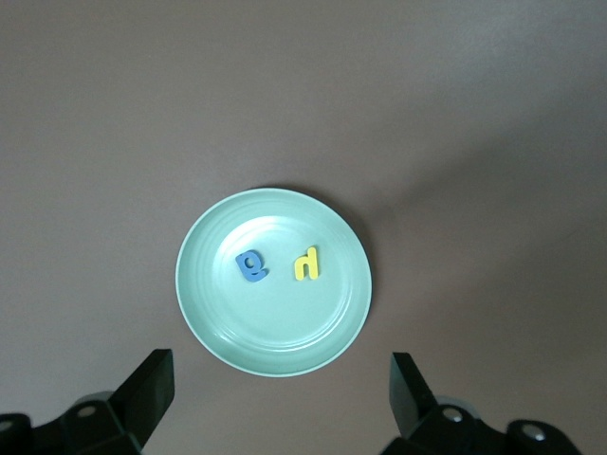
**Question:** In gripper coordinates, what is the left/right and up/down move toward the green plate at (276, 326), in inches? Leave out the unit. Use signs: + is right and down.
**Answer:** [-0.9, 2.4]

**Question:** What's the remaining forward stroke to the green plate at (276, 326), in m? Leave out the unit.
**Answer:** 0.230

